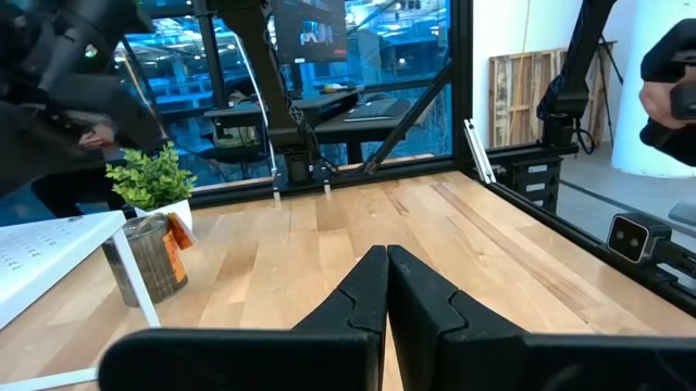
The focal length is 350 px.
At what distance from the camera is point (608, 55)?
3301 mm

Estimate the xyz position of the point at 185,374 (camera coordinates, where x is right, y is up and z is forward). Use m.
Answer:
(-0.017, -0.018, 0.036)

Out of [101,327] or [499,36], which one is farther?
[499,36]

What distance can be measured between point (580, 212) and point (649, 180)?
3.165ft

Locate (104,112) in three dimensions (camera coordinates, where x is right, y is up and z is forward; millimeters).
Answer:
(-167, 59, 236)

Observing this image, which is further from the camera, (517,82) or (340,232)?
(517,82)

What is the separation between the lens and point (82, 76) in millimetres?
246

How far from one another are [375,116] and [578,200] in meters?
2.256

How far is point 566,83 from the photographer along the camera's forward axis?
0.750 metres

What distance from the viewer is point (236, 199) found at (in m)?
0.772

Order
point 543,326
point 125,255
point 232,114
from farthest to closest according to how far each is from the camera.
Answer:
point 232,114 > point 543,326 > point 125,255

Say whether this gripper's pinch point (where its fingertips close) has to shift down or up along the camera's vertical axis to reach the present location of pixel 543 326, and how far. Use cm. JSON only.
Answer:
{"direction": "down", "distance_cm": 10.2}

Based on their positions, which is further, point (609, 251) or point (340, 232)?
point (340, 232)

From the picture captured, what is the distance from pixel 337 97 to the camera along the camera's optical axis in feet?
4.578

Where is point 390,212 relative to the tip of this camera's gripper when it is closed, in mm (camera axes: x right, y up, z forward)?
(60, -4, 517)

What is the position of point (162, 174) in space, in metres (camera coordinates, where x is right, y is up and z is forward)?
(-0.300, 0.040, 0.558)

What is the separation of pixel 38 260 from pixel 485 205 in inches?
22.84

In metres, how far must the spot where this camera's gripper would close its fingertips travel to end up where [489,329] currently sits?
0.053

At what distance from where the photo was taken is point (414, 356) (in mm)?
73

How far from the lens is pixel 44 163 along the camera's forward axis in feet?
0.805

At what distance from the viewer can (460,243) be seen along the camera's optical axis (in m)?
0.496

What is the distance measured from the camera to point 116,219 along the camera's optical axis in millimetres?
286

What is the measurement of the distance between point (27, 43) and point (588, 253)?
1.884 ft

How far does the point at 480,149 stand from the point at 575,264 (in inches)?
14.68

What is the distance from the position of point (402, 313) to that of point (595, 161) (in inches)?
167.74

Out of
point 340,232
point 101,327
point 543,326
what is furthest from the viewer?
point 340,232

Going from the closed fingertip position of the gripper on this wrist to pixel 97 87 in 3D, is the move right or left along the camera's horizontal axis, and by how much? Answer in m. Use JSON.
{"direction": "left", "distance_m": 0.186}
